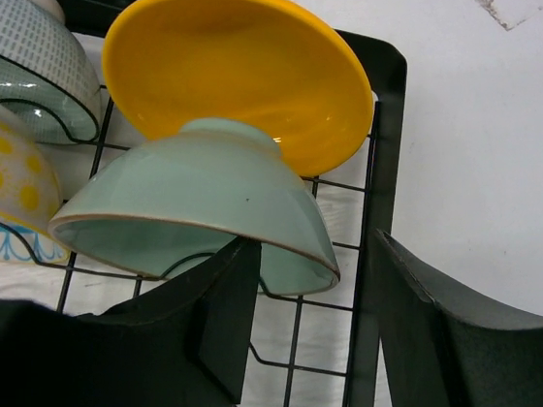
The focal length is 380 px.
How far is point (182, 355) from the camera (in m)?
0.07
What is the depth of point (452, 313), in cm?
6.8
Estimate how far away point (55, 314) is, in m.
0.04
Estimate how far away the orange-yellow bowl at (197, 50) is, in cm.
16.6
